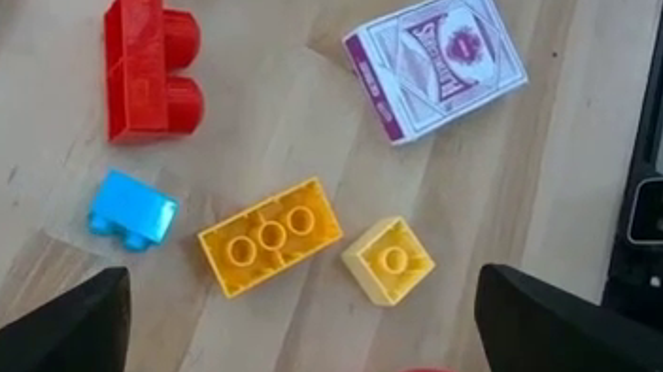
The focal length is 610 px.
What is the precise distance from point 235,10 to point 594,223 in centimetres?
25.4

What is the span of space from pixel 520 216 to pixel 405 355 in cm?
11.1

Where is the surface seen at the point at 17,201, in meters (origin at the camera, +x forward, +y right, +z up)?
(0.251, -0.137, -0.007)

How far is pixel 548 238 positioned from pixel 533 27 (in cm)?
13.2

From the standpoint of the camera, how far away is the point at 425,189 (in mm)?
347

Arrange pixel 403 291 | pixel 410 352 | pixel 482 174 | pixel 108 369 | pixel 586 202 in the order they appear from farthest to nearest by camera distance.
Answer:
1. pixel 586 202
2. pixel 482 174
3. pixel 410 352
4. pixel 403 291
5. pixel 108 369

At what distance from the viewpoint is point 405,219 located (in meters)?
0.34

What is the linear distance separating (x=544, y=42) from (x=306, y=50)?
16.5 cm

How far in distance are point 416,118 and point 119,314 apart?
251 millimetres

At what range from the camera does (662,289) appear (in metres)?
0.38

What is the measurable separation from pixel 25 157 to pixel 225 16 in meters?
0.12

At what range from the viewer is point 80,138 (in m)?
0.27

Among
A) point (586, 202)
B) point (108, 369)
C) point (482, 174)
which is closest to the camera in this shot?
point (108, 369)

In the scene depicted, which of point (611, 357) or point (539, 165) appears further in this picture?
point (539, 165)

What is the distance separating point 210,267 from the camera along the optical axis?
28.6cm

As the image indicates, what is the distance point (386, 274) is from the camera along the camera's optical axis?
0.30 m

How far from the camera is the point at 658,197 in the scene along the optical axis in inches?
15.26

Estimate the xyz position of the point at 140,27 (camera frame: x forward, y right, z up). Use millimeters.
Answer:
(254, -82, 68)

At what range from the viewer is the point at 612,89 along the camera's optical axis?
16.64 inches

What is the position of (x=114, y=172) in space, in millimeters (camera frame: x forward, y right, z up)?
(242, -89, 5)

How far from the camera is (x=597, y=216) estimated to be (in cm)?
40.1

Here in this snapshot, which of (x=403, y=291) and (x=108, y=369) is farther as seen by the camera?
(x=403, y=291)
